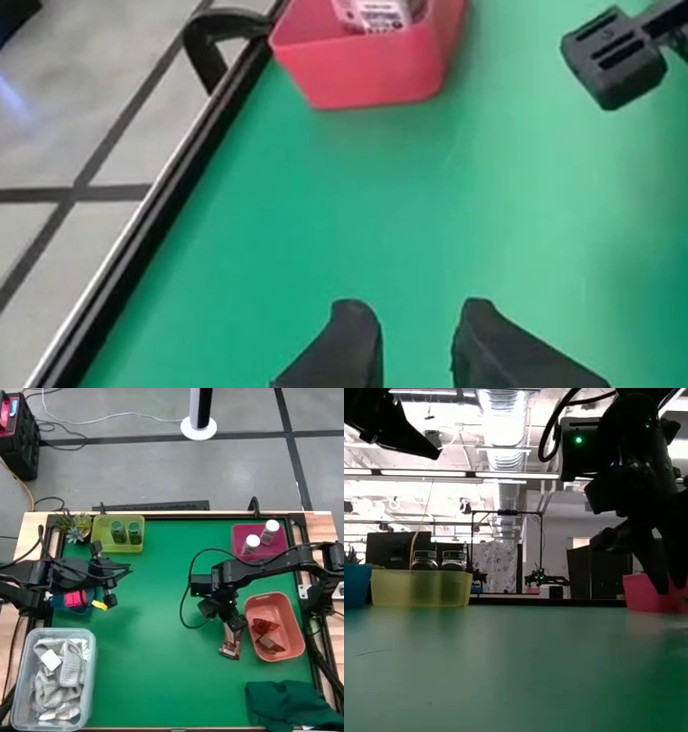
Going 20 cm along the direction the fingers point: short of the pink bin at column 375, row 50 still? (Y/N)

Y

